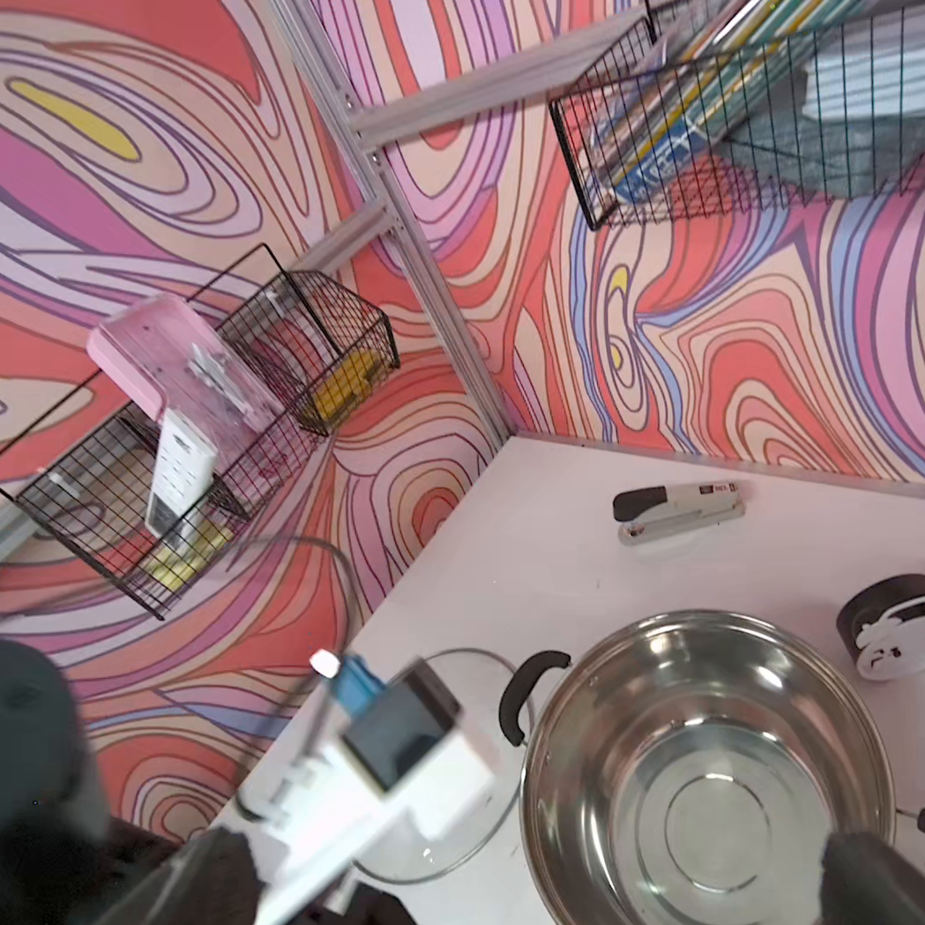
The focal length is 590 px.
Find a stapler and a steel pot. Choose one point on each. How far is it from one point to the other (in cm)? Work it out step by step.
Stapler: at (656, 512), depth: about 71.1 cm
Steel pot: at (703, 762), depth: about 54.5 cm
Difference in the image plane: about 21.8 cm
Depth difference = 71.1 - 54.5 = 16.6 cm
Straight-line distance = sqrt(difference in the image plane^2 + depth difference^2) = sqrt(21.8^2 + 16.6^2) = 27.4 cm
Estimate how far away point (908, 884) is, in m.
0.078
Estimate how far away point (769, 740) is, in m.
0.525
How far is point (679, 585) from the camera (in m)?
0.678
